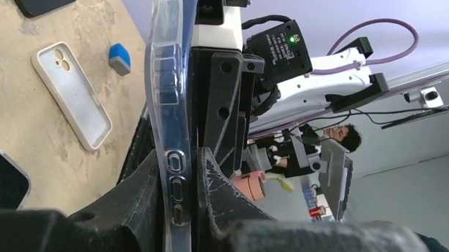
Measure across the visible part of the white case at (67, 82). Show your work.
True span ≈ 15.1 cm
Edges: (46, 48), (103, 140)
Span in the image = √((103 − 46)² + (140 − 48)²) = 108 px
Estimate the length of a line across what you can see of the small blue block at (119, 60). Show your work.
True span ≈ 6.0 cm
Edges: (119, 43), (119, 74)
Span in the image = 74 − 43 = 31 px
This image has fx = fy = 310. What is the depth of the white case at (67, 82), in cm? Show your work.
Depth = focal length × true span ÷ span in the image = 310 × 15.1 ÷ 108 = 43.3 cm
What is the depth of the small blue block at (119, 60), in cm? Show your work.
Depth = focal length × true span ÷ span in the image = 310 × 6.0 ÷ 31 = 60.0 cm
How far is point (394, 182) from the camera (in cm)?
314.4
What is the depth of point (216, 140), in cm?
21.7
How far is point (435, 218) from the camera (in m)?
2.81
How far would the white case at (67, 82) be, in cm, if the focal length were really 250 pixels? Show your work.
Depth = focal length × true span ÷ span in the image = 250 × 15.1 ÷ 108 = 35.0 cm
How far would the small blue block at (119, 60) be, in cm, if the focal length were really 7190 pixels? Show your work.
Depth = focal length × true span ÷ span in the image = 7190 × 6.0 ÷ 31 = 1391.6 cm
